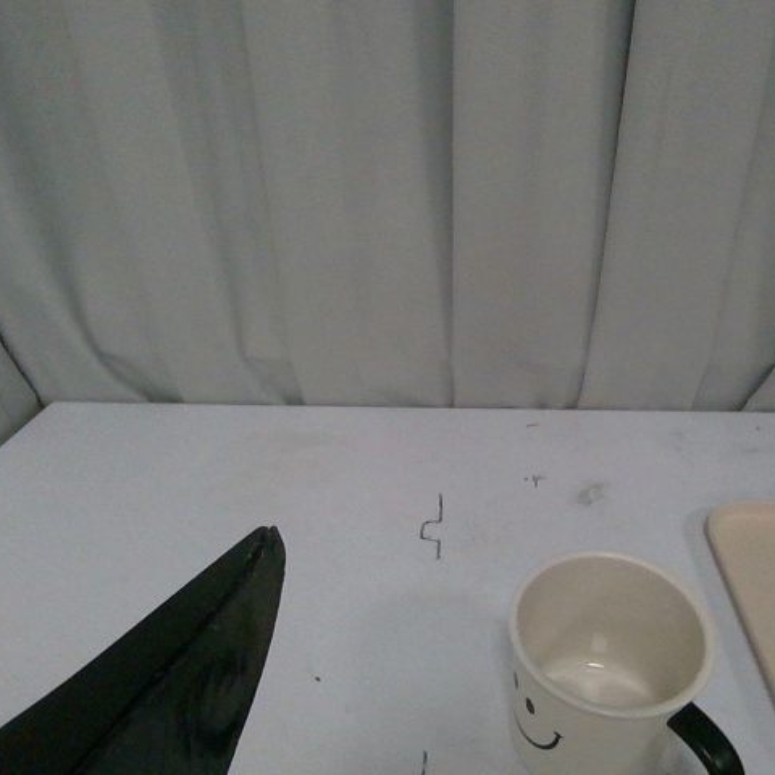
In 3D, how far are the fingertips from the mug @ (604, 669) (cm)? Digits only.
31.6

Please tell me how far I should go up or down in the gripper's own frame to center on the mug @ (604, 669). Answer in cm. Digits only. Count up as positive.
-25.8

